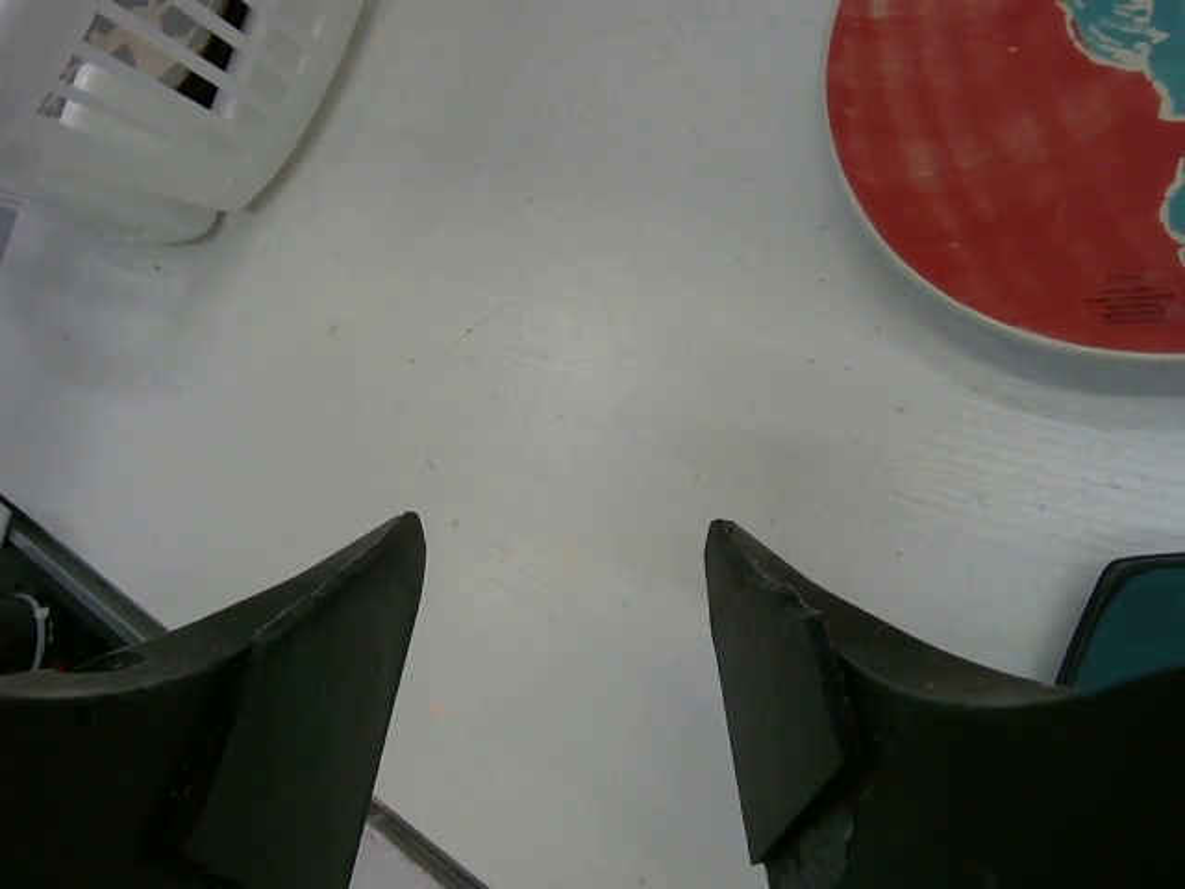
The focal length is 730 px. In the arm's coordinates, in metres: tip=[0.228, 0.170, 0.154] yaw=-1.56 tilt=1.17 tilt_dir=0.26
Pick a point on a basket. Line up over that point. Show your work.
Basket: pixel (154, 112)
Spot straight below the gripper: (761, 573)
Offset right in the picture ≈ -0.276 m
Offset up in the picture ≈ 0.232 m
Picture right, in the arm's axes = (cos(yaw), sin(yaw)) = (cos(-1.56), sin(-1.56)) = (0.011, -1.000)
Picture up, in the arm's axes = (-sin(yaw), cos(yaw)) = (1.000, 0.011)
Move = offset right · picture right + offset up · picture up = -0.276 · (0.011, -1.000) + 0.232 · (1.000, 0.011) = (0.229, 0.279) m
New position = tip + move = (0.228, 0.170) + (0.229, 0.279) = (0.457, 0.449) m
Distance to move = √(0.229² + 0.279²) = 0.361 m
Already lined up (within 0.02 m)? 0.361 ≥ 0.02, so no
